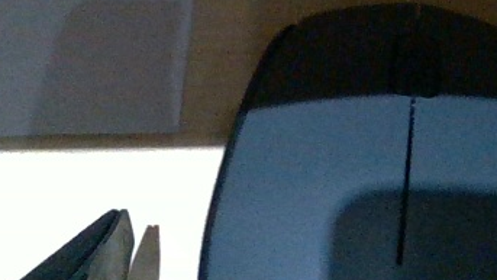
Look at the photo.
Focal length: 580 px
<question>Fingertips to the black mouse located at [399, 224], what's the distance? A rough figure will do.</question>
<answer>18 mm</answer>
